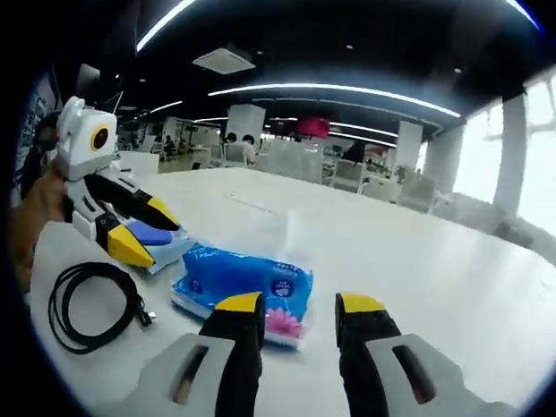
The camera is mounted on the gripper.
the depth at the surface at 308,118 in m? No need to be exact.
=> Roughly 3.2 m
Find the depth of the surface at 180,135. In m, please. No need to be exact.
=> Roughly 4.8 m
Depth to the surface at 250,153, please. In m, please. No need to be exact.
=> Roughly 3.2 m
